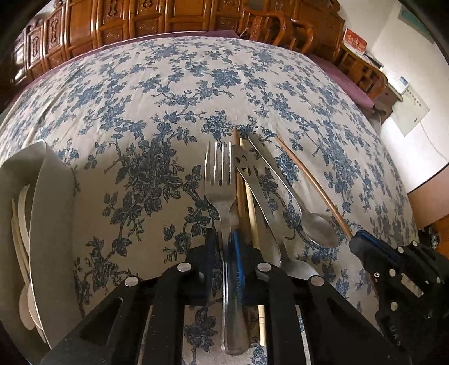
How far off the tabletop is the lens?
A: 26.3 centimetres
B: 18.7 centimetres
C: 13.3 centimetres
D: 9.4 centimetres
C
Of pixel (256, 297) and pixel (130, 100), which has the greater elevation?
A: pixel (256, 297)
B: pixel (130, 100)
A
